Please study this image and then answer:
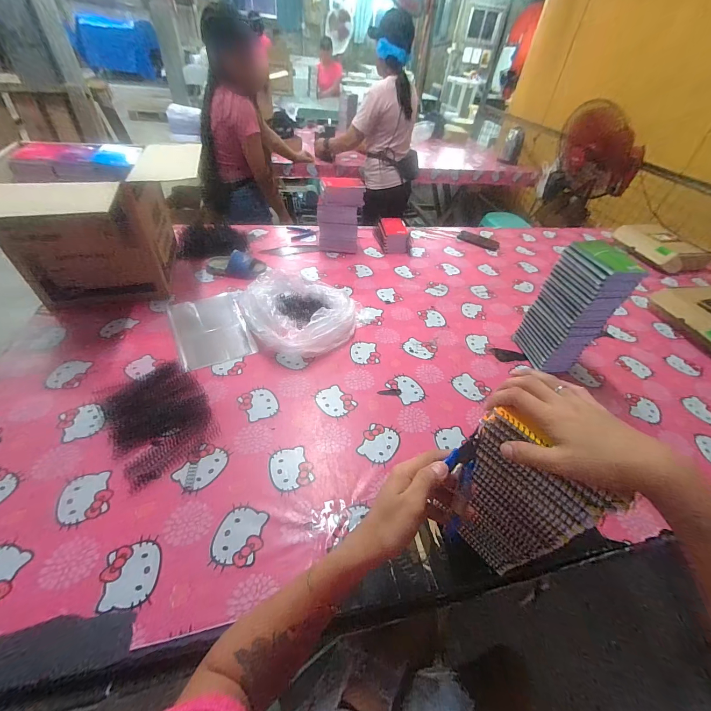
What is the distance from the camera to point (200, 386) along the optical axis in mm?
673

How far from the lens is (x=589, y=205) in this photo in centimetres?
196.7

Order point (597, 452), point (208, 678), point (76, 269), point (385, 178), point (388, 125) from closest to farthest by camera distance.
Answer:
point (597, 452) → point (208, 678) → point (76, 269) → point (388, 125) → point (385, 178)

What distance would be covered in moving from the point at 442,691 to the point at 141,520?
557 millimetres

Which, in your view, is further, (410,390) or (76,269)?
(76,269)

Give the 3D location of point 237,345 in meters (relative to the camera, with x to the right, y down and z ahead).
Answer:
(-0.292, -0.025, 0.779)

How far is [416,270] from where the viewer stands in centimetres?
112.0

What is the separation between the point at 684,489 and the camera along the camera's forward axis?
231 millimetres

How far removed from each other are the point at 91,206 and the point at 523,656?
1428 mm

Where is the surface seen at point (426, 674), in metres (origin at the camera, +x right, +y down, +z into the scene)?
(0.117, 0.525, 0.519)

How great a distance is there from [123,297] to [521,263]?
1.344 m

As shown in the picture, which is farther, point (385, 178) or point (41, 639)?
point (385, 178)

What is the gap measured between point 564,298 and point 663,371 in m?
0.429

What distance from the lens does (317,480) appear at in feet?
1.817

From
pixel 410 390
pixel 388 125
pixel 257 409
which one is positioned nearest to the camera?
pixel 257 409

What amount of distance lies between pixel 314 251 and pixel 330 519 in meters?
0.908

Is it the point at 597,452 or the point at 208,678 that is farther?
the point at 208,678

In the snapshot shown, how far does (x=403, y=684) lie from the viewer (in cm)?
49.7

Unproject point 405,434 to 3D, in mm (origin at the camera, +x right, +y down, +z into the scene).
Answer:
(101, 160, 637)

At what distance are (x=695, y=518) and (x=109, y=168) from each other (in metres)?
1.144

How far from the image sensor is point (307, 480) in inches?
21.77

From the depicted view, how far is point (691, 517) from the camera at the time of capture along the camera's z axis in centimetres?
23.9

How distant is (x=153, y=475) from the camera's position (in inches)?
21.12
